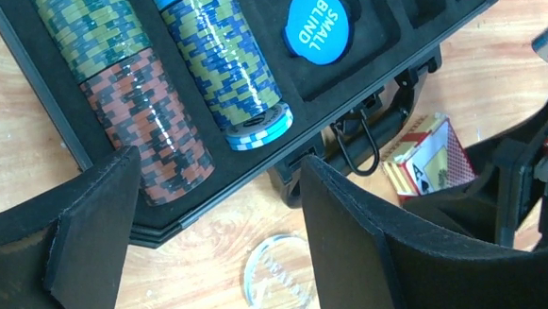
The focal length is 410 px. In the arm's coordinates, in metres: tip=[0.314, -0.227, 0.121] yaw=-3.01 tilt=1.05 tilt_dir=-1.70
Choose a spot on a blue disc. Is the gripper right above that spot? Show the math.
Blue disc: at (318, 33)
Where the gripper would land: (182, 160)
Error right in the image ≈ 0.097 m
Error up in the image ≈ 0.082 m
Image right, in the arm's axes = (cos(yaw), sin(yaw)) = (cos(-3.01), sin(-3.01)) = (-0.991, -0.131)
Image up, in the arm's axes = (-sin(yaw), cos(yaw)) = (0.131, -0.991)
Move = error right * image right + error up * image up = 0.097 * (-0.991, -0.131) + 0.082 * (0.131, -0.991) = (-0.085, -0.094) m
New position = tip + move = (0.314, -0.227) + (-0.085, -0.094) = (0.229, -0.321) m
Length of the move = sqrt((-0.085)^2 + (-0.094)^2) = 0.127 m
Lined up (within 0.02 m)? 0.127 >= 0.02, so no
